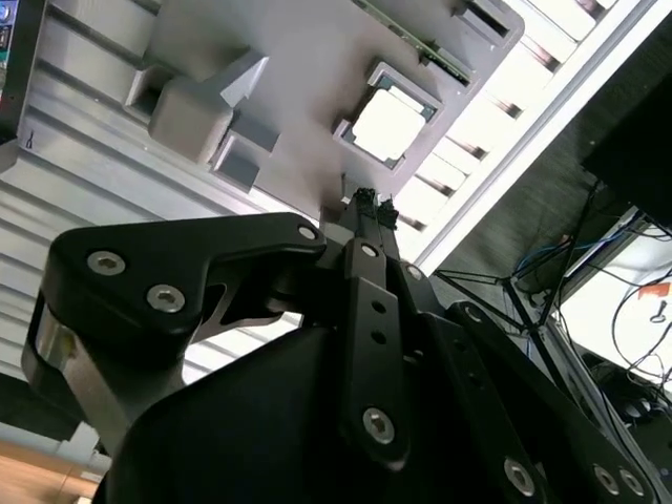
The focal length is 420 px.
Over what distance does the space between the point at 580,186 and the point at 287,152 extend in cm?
121.4

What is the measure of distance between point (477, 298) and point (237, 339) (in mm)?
926

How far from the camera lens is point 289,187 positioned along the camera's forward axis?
1.140 ft

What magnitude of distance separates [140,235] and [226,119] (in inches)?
4.52

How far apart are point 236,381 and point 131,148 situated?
1.074 feet

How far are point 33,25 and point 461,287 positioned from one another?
1.151 m

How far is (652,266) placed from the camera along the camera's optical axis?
49.09 inches

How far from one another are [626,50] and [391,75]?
0.170 m

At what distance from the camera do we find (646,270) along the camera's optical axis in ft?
4.114

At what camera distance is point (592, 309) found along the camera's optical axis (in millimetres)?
1340

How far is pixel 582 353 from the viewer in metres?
1.467

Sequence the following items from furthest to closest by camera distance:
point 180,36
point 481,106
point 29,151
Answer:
point 29,151 > point 481,106 > point 180,36

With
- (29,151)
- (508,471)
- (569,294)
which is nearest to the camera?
(508,471)

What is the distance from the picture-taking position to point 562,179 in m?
1.242

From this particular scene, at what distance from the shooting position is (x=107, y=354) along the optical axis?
0.071 metres

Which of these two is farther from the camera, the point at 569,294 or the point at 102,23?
the point at 569,294

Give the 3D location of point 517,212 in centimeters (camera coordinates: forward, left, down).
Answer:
(131.2, -57.8, -11.8)

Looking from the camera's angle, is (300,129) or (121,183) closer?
(300,129)

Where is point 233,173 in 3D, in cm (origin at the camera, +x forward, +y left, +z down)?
(30.8, 7.4, -5.6)

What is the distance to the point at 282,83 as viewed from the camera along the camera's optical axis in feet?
0.996

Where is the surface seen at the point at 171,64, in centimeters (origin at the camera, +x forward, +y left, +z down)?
(29.8, 11.7, -13.4)

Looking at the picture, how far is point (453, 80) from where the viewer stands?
10.93 inches
